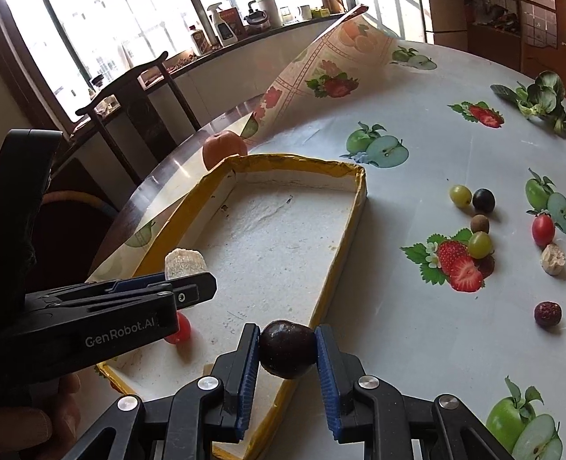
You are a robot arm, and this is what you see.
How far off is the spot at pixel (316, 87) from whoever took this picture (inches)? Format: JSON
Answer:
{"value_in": 17.5}
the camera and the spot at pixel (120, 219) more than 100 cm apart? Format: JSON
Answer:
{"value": false}
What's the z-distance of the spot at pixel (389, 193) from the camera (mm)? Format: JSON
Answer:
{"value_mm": 293}
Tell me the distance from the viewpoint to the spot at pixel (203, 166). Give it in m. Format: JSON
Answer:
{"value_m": 0.535}
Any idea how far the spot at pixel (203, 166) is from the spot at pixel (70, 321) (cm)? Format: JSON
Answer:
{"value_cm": 50.1}
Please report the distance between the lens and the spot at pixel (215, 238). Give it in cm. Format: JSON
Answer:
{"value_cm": 31.6}
